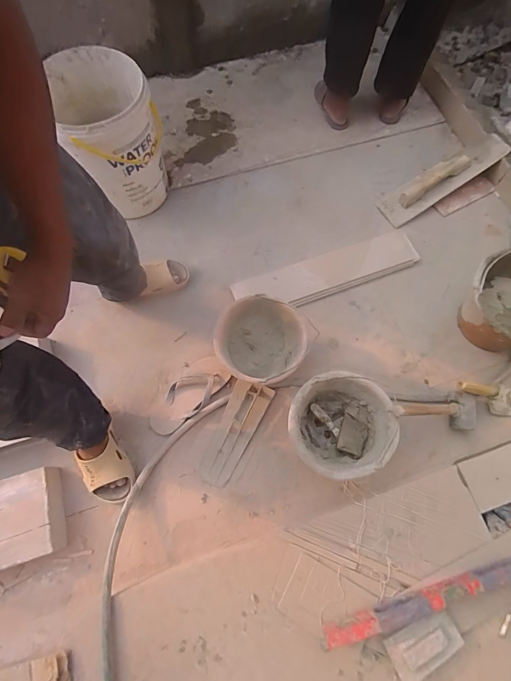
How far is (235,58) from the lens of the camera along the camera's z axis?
1457 mm

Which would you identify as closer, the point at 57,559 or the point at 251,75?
the point at 57,559

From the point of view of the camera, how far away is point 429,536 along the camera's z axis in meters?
0.78

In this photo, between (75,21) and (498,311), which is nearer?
(498,311)

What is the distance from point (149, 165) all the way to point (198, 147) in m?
0.33

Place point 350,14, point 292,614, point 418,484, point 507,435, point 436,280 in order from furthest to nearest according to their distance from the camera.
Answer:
point 350,14 > point 436,280 > point 507,435 > point 418,484 > point 292,614

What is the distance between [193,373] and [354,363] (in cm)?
47.4

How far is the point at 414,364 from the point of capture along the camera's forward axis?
105.5cm

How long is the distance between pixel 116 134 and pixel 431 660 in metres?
1.39

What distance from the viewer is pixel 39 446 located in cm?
92.5

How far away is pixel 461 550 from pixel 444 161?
1.22 metres

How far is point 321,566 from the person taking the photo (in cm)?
78.6

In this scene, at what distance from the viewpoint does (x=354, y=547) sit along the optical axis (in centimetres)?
77.9

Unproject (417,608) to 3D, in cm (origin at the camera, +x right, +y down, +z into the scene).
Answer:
(32.3, 53.6, 69.8)

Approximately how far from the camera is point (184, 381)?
1.03m

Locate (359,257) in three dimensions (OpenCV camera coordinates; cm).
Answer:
(35.5, -28.2, 118.6)

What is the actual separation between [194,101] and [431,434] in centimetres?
145.7

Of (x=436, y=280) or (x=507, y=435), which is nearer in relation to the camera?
(x=507, y=435)

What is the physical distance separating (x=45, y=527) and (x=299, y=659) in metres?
0.64

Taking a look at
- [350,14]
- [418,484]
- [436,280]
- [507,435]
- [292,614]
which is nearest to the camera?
[292,614]

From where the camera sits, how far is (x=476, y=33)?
1.55m

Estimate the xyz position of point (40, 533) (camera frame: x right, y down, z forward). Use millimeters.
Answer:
(-503, 453, 836)

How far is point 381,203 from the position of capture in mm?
1279
